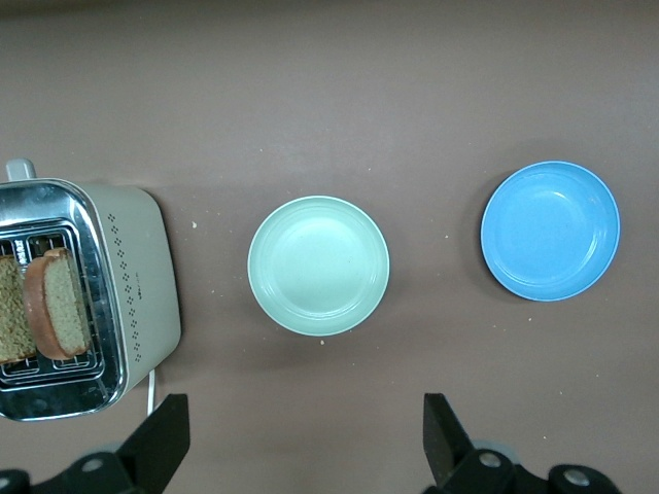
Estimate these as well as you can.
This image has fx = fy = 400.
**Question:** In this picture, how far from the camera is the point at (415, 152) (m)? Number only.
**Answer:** 0.57

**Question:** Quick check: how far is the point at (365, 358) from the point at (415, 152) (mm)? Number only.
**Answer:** 312

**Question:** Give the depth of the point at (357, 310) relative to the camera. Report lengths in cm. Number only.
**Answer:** 58

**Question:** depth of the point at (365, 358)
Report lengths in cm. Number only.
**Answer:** 60

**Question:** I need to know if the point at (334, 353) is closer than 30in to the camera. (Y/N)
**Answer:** Y

